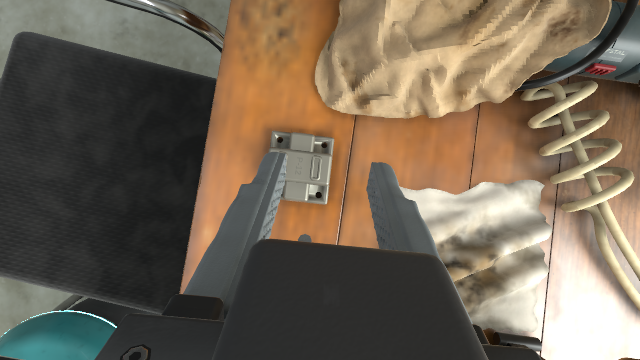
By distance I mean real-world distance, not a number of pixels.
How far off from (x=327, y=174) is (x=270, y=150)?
50mm

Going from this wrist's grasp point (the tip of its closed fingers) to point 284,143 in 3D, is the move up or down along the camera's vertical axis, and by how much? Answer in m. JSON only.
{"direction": "up", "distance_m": 0.026}

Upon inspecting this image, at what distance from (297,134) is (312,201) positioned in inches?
2.26

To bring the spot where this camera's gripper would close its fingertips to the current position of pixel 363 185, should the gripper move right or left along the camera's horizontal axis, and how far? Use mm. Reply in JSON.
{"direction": "right", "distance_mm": 34}

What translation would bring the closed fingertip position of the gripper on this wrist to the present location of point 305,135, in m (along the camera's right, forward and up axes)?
(-0.016, 0.091, 0.032)

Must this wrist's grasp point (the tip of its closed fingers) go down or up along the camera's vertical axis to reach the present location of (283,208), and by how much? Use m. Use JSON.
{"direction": "down", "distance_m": 0.029}

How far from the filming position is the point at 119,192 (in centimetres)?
56.3

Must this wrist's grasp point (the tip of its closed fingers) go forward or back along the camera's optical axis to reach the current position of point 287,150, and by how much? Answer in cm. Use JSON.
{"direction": "forward", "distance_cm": 8.8}

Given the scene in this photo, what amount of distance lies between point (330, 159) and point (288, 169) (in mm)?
35

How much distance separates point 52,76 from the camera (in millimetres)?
568

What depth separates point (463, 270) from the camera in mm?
259

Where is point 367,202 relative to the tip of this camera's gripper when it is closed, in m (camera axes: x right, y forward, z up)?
(0.038, 0.107, -0.024)

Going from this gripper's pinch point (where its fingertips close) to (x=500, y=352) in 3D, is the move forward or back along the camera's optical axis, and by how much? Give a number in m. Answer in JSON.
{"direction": "back", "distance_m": 0.108}

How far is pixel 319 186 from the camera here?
0.27 m

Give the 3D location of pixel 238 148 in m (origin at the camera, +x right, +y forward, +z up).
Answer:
(-0.071, 0.274, 0.027)

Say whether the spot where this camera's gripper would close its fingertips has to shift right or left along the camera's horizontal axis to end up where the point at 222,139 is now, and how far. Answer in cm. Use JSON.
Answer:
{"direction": "left", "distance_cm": 8.9}

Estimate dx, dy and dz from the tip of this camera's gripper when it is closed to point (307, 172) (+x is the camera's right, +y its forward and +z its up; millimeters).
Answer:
(-14, 88, 2)

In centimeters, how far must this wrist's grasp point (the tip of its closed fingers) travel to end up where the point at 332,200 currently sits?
10.9

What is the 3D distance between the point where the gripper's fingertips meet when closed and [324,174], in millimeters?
88

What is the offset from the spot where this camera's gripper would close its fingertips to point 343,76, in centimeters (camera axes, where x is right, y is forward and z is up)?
(1.6, 9.4, 8.2)
